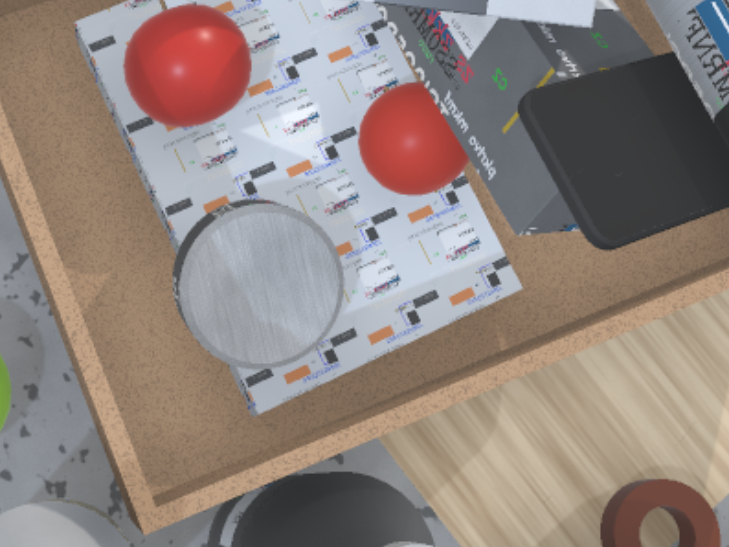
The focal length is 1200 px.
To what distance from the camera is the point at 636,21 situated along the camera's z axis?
750 mm

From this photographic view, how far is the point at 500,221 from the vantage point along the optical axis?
710 mm

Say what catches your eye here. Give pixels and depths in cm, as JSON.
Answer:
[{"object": "phone", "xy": [632, 151], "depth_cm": 53.0}]

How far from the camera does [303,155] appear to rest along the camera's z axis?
0.663 metres

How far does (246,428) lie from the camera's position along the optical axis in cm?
65.7

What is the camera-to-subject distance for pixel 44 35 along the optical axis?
67.2cm

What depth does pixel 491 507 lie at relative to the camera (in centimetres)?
68.1

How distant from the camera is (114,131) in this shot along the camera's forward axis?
0.670 m

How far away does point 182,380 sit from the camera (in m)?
0.654
